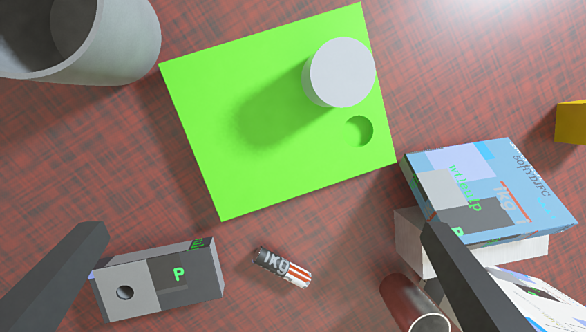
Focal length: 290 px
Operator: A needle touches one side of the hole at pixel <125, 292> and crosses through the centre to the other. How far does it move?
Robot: ~1.3 cm
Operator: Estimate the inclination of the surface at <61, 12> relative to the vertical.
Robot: ~90°
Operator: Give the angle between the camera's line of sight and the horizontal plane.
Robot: ~76°
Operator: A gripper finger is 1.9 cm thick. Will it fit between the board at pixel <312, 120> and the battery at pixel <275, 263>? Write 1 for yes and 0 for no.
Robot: 1
